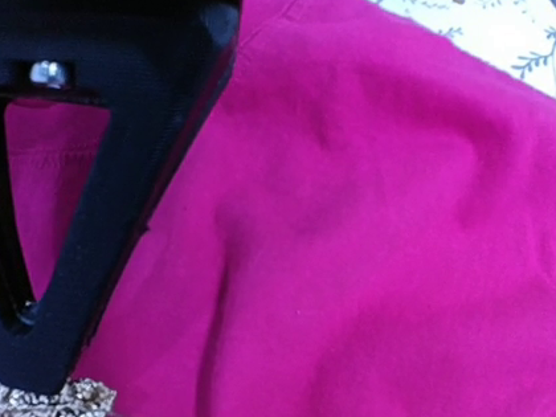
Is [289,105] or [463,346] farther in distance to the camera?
[289,105]

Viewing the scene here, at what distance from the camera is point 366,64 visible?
0.418 ft

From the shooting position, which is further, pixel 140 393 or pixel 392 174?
pixel 392 174

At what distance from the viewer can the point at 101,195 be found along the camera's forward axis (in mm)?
60

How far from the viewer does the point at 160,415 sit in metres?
0.097

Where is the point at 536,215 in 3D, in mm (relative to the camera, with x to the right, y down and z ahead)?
(77, 1, 120)

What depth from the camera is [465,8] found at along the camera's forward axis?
0.583ft

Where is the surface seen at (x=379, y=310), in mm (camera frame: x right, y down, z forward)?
(25, 25, 109)

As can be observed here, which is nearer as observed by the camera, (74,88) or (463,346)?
(74,88)

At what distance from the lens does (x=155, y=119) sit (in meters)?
0.055

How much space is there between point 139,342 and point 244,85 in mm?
80

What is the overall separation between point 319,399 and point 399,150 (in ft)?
0.234

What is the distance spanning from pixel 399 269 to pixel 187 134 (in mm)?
72

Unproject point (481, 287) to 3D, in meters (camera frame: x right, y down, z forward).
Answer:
(0.055, 0.020, 0.112)

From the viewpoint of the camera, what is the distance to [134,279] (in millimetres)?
113

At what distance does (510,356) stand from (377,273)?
0.139 ft

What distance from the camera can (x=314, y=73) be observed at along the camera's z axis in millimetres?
130

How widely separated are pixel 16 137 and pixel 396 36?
12.9cm

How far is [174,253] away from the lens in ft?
0.381

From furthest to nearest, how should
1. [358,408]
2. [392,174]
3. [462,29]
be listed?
[462,29] → [392,174] → [358,408]

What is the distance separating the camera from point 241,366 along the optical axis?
10.2cm

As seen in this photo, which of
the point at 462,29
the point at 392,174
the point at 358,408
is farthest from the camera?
the point at 462,29
